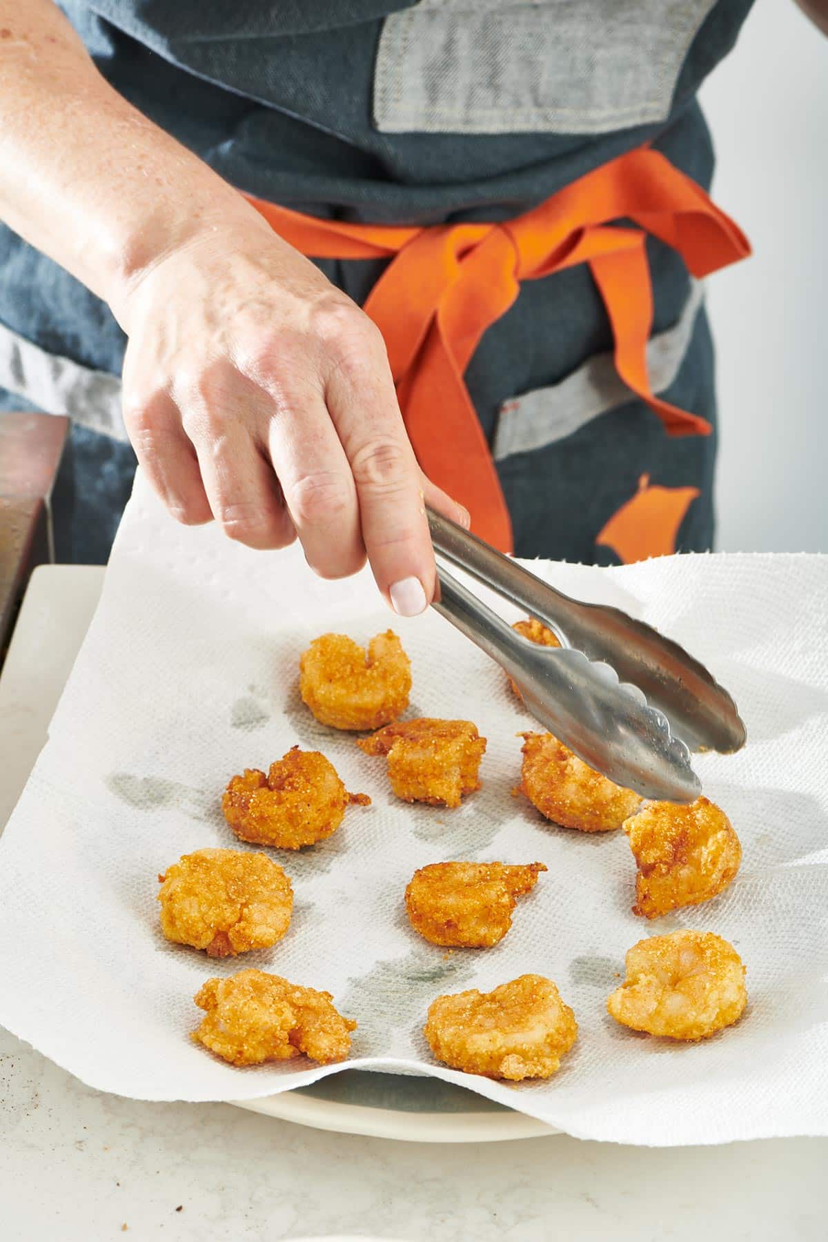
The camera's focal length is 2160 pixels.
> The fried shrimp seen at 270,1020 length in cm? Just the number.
4.9
